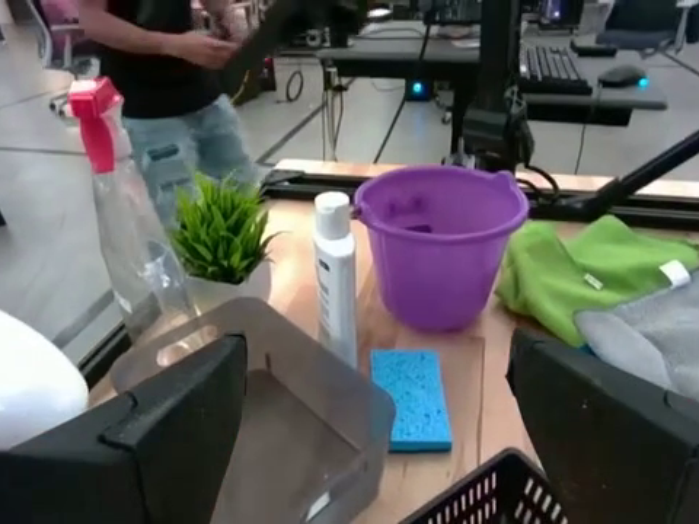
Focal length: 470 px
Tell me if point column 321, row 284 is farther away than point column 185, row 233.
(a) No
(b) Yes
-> a
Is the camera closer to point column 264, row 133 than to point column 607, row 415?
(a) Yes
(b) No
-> b
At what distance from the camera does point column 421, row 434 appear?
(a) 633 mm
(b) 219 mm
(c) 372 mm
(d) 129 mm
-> c
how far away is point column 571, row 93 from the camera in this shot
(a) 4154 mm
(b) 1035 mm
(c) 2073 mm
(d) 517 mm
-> b
